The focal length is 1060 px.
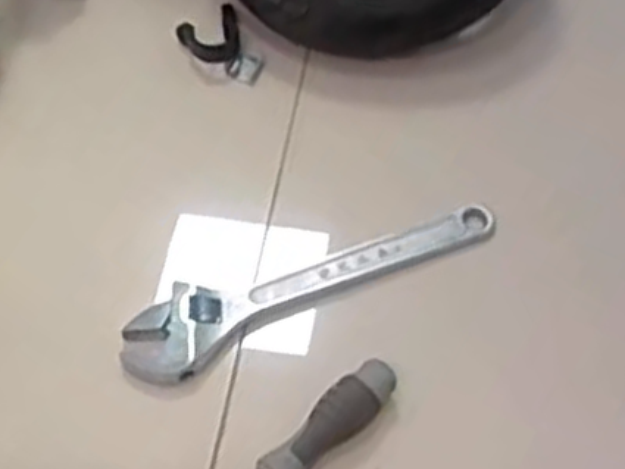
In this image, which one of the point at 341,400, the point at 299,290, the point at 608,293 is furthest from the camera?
the point at 608,293

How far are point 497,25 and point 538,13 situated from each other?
0.09 m

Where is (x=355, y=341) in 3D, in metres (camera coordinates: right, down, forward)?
(0.031, 0.077, 0.762)

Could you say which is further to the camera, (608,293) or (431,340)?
(608,293)

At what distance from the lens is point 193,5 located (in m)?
0.97

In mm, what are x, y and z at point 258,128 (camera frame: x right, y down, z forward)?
(-47, -92, 932)

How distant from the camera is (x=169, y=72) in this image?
0.94 m

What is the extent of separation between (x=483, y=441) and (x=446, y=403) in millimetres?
37

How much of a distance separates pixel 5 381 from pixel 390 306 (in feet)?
0.96

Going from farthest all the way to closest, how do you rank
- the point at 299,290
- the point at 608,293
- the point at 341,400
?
the point at 608,293 > the point at 299,290 > the point at 341,400

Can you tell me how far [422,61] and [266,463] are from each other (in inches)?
16.54

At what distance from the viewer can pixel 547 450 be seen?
0.75m

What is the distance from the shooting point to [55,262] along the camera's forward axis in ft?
2.86

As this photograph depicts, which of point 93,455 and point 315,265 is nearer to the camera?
point 93,455

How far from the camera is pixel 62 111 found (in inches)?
35.92

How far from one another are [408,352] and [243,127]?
0.27 m

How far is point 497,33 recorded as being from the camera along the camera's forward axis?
975 millimetres

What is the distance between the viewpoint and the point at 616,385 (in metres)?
0.80

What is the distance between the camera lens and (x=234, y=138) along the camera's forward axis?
929 mm

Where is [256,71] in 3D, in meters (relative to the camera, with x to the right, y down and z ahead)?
(-0.049, -0.144, 0.943)

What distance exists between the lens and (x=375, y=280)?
0.80m

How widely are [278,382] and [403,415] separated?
91 millimetres

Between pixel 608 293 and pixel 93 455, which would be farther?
pixel 608 293
